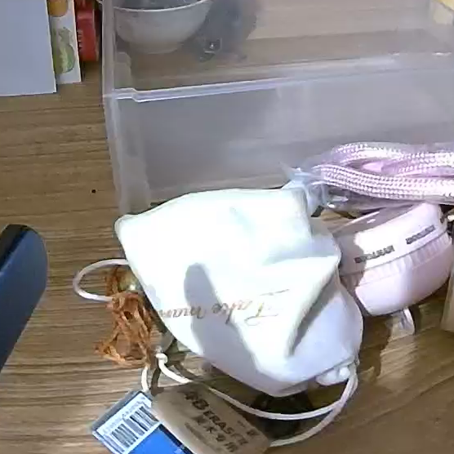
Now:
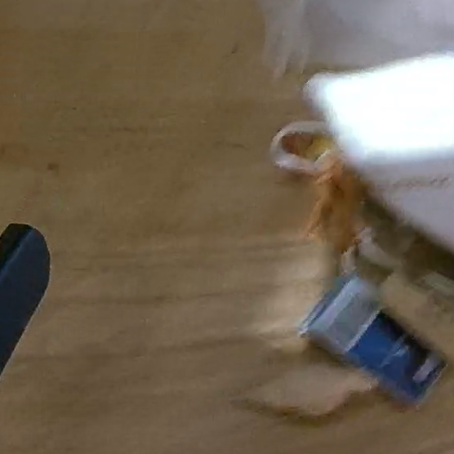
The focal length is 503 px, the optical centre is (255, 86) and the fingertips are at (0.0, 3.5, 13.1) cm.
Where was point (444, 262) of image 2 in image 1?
[226, 381]
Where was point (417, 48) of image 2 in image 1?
[268, 169]
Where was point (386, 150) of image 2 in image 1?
[155, 284]
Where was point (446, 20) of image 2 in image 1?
[304, 137]
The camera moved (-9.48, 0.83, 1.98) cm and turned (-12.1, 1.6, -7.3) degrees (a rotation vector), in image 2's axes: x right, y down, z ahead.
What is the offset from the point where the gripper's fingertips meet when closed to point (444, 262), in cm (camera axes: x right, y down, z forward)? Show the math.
Same point in image 1: (226, 381)
Lens distortion: too large to triangulate
Depth by eye ~ 17.1 cm
Right of the camera ~ 7.1 cm
Down from the camera ~ 6.6 cm
Offset = (right, down, depth) - fingertips = (7.1, 6.6, 17.1) - (0.0, 3.5, 13.1) = (7.1, 3.1, 4.0) cm
Between the fingers? no
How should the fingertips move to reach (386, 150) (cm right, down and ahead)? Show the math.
Same point in image 1: (155, 284)
Lens distortion: noticeable, but triangulation still works here
With the camera's turn undone = (155, 284) rotated by (12.1, -1.6, 7.3) degrees = (130, 156)
Disparity in x = 130 - 386 = -256 px
Pixels from centre = 130 - 255 = -125 px
Depth = (focal length * move right - pixels from centre * move ahead) / disparity = (503 * (-9.48) - (-125) * 1.98) / (-256) = (-4768.44 - (-247.5)) / (-256) = -4520.94 / (-256) = 17.7 cm
Right of the camera ~ 4.8 cm
Down from the camera ~ 2.3 cm
Offset = (right, down, depth) - fingertips = (4.8, 2.3, 17.7) - (0.0, 3.5, 13.1) = (4.8, -1.2, 4.6) cm
Between the fingers? no
